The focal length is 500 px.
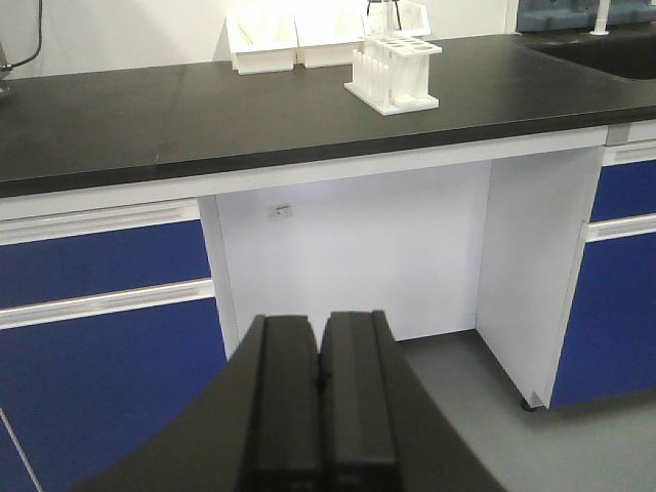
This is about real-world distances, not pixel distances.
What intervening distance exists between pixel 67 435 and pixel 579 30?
1536 millimetres

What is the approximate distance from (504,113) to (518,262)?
472 millimetres

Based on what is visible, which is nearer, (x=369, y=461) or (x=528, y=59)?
(x=369, y=461)

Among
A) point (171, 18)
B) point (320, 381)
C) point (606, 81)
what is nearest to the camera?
point (320, 381)

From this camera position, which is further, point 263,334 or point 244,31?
point 244,31

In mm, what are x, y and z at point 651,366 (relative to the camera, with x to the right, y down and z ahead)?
(724, 309, 1092)

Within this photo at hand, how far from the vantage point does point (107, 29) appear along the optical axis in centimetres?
128.9

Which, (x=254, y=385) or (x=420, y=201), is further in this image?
(x=420, y=201)

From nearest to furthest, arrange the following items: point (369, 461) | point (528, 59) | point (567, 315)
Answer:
1. point (369, 461)
2. point (567, 315)
3. point (528, 59)

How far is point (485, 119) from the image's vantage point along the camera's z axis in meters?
0.782

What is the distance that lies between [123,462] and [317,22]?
4.627 ft

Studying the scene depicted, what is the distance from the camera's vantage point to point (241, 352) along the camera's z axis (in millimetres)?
99

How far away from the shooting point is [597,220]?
35.28 inches

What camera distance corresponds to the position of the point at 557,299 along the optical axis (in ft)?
3.360

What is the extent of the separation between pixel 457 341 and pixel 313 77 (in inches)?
32.55

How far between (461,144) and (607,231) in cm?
35.6

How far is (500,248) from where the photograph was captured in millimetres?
1232

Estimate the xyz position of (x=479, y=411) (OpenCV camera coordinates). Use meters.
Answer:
(0.386, 0.446, 1.200)

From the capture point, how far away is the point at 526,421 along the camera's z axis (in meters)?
1.164

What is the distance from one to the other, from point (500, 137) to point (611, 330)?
0.533m

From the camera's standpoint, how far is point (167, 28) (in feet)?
4.304

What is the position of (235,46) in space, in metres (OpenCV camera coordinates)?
(-0.183, -0.402, 1.148)

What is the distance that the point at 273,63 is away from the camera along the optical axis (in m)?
1.187
